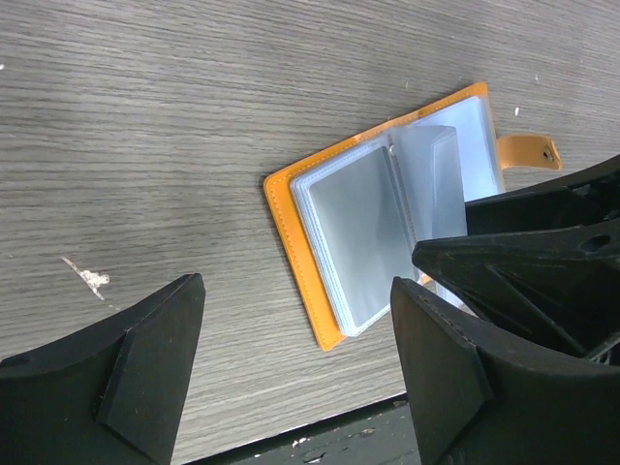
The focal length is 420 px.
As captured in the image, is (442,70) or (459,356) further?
(442,70)

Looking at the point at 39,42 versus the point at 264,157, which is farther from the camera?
the point at 264,157

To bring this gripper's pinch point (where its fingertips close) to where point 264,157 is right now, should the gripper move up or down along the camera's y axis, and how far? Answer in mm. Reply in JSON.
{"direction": "up", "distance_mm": 54}

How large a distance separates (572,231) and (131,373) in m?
0.155

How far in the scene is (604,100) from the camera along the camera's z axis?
339 mm

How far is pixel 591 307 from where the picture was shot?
15.5 cm

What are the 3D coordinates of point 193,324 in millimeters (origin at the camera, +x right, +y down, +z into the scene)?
(-38, 30, 137)

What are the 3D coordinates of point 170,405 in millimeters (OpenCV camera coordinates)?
(-38, 47, 113)

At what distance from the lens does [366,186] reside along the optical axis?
8.46 inches

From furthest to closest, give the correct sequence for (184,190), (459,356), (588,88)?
(588,88), (184,190), (459,356)

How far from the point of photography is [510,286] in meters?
0.176

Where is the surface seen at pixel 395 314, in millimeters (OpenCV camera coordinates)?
(29, 28, 142)

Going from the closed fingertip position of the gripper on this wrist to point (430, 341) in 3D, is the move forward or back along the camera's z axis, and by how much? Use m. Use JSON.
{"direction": "back", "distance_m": 0.044}

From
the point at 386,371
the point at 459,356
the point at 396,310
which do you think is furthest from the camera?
the point at 386,371

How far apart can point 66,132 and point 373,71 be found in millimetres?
148

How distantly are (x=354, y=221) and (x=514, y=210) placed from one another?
7.9 centimetres

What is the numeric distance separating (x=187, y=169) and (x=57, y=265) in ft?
0.210

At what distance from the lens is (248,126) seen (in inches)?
7.49

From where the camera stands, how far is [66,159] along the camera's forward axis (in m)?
0.156

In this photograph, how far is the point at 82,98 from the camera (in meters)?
0.155

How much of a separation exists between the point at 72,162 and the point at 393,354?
210mm

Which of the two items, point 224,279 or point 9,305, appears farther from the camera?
point 224,279

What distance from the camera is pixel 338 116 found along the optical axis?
21.4 centimetres

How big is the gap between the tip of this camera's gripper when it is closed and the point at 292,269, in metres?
0.068

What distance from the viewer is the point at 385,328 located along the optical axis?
10.23 inches

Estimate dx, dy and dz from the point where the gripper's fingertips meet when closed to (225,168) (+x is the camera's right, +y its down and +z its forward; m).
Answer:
(-0.033, -0.048, 0.039)

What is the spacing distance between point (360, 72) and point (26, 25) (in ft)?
0.476
